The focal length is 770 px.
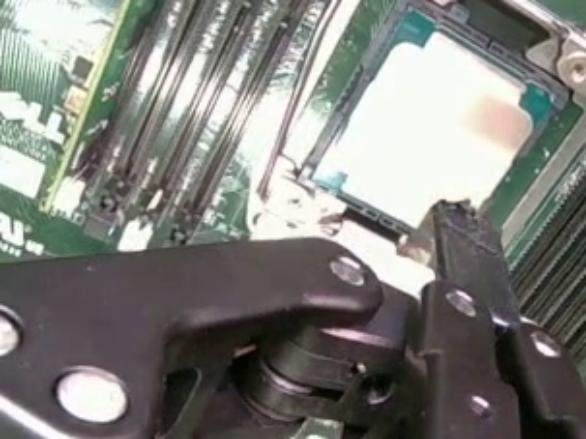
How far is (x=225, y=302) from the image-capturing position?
0.097m

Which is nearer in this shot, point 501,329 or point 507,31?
point 501,329

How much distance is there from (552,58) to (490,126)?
0.075ft

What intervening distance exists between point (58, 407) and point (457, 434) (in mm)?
43

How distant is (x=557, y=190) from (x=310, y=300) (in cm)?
12.8

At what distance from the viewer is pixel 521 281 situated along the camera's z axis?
0.223 m

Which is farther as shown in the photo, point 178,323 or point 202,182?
point 202,182

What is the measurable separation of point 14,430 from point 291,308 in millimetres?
44

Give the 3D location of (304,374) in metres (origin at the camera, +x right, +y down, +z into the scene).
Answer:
(0.002, 0.023, 0.111)

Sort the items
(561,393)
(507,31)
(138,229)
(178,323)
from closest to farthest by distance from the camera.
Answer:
(178,323) < (561,393) < (507,31) < (138,229)

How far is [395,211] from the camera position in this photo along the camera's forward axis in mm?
213

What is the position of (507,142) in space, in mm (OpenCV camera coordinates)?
(56, -20, 199)

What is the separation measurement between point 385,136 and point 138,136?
0.217 feet

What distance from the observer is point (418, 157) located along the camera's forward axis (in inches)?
8.03

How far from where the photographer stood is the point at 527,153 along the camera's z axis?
0.207 m

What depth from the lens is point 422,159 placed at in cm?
20.4

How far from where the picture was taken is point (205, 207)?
0.226 m

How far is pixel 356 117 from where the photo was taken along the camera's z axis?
20.1 cm

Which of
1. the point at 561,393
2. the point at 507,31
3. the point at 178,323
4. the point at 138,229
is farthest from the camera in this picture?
the point at 138,229

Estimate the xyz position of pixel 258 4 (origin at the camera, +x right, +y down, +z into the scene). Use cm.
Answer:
(-0.8, -5.3, 19.8)

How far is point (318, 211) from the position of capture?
21.6 centimetres

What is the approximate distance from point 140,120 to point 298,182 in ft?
0.146

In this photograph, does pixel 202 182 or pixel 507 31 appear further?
pixel 202 182
